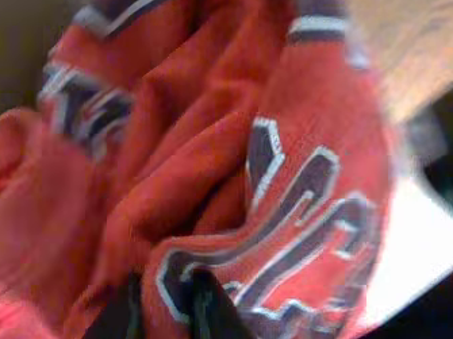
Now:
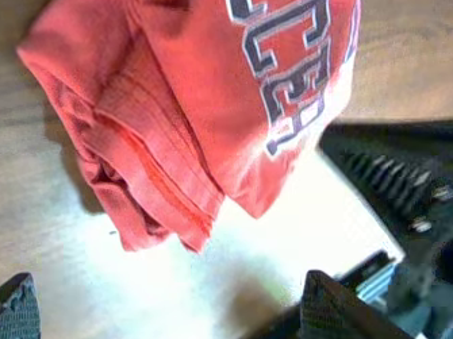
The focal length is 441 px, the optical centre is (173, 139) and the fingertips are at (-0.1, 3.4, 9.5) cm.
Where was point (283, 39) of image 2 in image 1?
[305, 278]
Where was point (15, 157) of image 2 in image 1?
out of view
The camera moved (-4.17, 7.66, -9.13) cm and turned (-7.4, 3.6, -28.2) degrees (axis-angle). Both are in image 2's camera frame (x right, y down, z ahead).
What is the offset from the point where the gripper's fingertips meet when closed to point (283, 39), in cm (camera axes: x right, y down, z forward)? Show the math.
Match in image 1: (305, 278)
Lens distortion: small
Corrected for the turn = (305, 278) rotated by (7.4, -3.6, 28.2) degrees = (208, 255)
Shift in y = 255 − 39 = 216 px
Pixels from centre = 255 − 139 = 116 px
Depth = (focal length × move down − pixels from centre × move ahead) ÷ shift = (441 × 7.66 − 116 × (-9.13)) ÷ 216 = (3378.06 − (-1059.08)) ÷ 216 = 4437.14 ÷ 216 = 20.5 cm
Right of the camera = (x − centre x) × depth ÷ focal length = (283 − 173) × 20.5 ÷ 441 = 5.1 cm
Down from the camera = (y − centre y) × depth ÷ focal length = (39 − 139) × 20.5 ÷ 441 = -4.6 cm
Offset = (right, down, depth) − fingertips = (5.1, -4.6, 20.5) − (-0.1, 3.4, 9.5) = (5.2, -8.0, 11.0) cm
Would closing now pinch that exact spot? no
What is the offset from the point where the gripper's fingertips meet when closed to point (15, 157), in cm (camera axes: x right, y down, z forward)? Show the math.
Match in image 1: out of view, so can't triangulate
Depth ≈ 22.8 cm
Right of the camera = (x − centre x) × depth ÷ focal length = (15 − 173) × 22.8 ÷ 441 = -8.2 cm
Down from the camera = (y − centre y) × depth ÷ focal length = (157 − 139) × 22.8 ÷ 441 = 0.9 cm
Offset = (right, down, depth) − fingertips = (-8.2, 0.9, 22.8) − (-0.1, 3.4, 9.5) = (-8.1, -2.5, 13.3) cm
Would closing now pinch that exact spot? no
